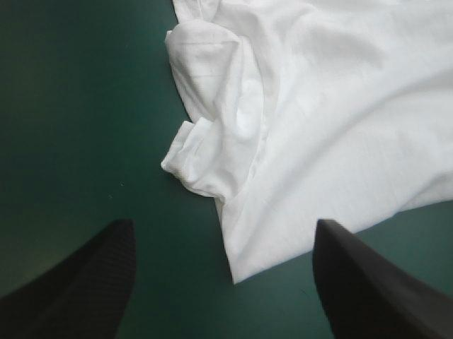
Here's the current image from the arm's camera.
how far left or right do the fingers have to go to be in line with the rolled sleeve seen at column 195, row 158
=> left 23 mm
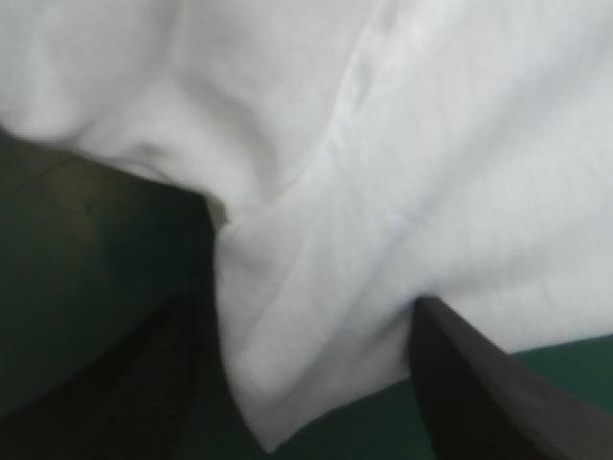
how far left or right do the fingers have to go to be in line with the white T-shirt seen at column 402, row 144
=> right 21 mm
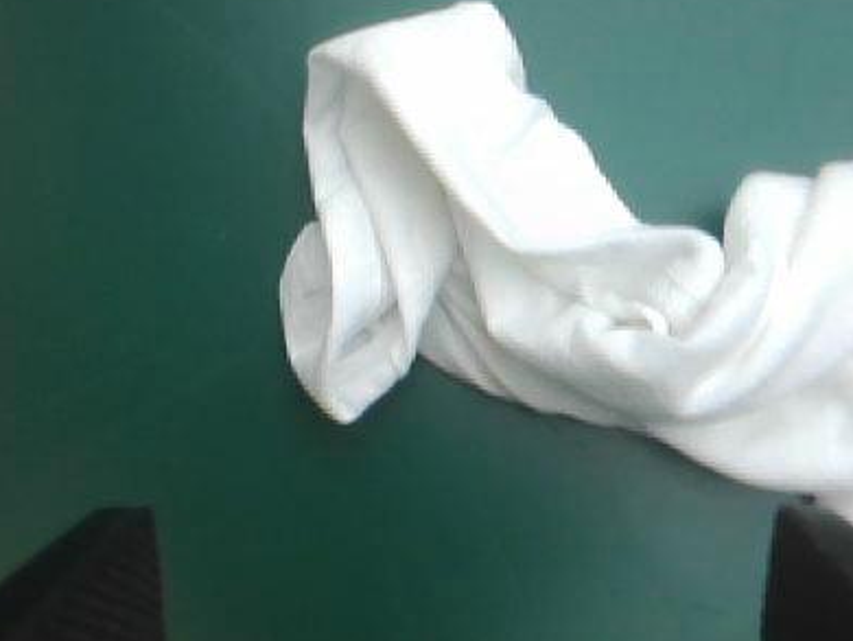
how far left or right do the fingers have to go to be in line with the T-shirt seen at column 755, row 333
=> right 71 mm
